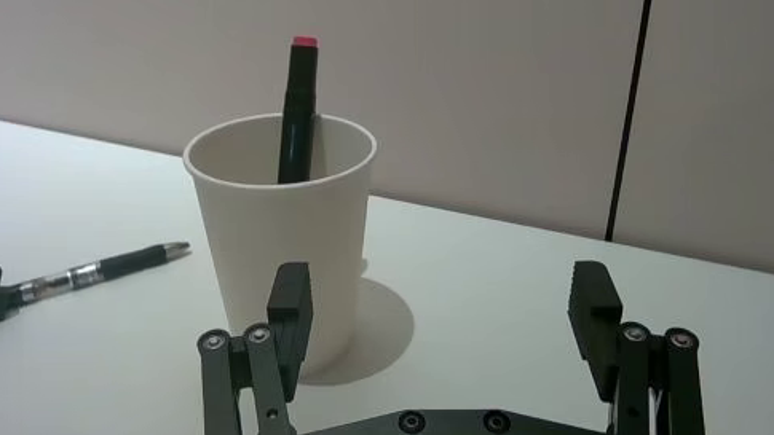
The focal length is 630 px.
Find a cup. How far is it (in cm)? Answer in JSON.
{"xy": [262, 225], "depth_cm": 25.6}
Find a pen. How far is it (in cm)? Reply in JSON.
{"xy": [85, 276], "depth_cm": 36.7}
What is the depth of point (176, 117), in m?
0.544
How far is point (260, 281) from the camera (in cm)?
27.2
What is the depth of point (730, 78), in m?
0.370
